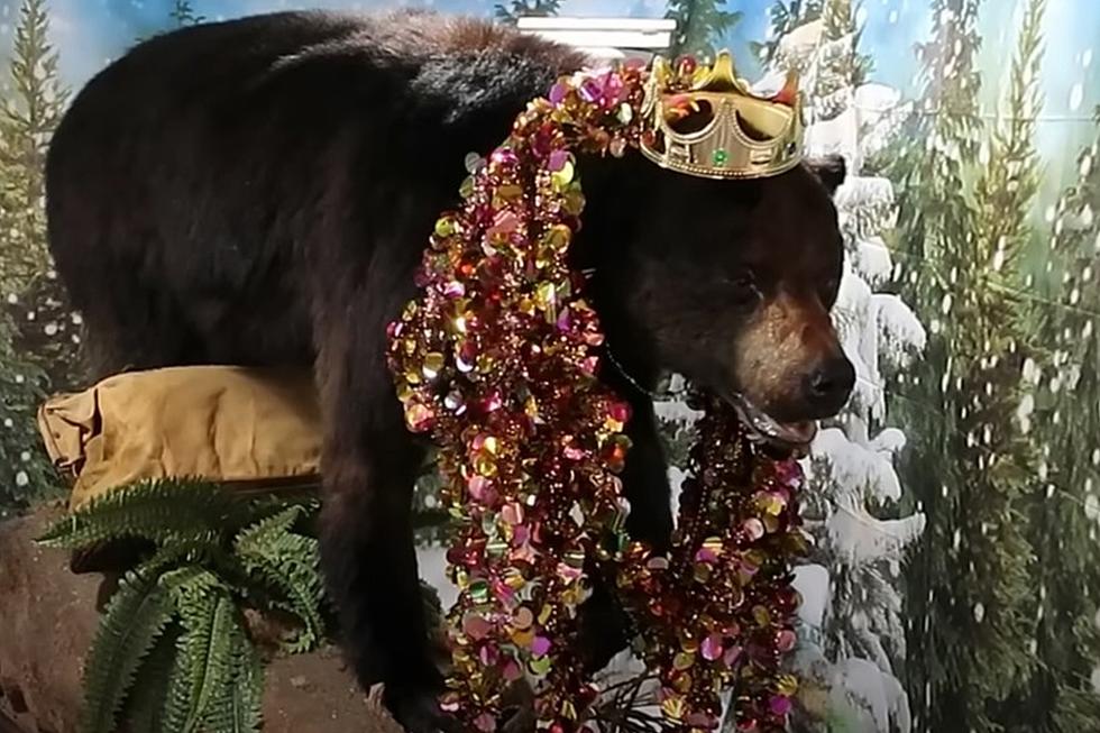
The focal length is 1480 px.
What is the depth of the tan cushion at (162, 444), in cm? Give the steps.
Edges: (44, 447), (318, 410)
Actual size ≈ 34.5 cm
Apparent size = √((318 − 44)² + (447 − 410)²) = 276 px
Distance from the camera = focal length × actual size ÷ apparent size = 1480 × 34.5 ÷ 276 = 185.0 cm
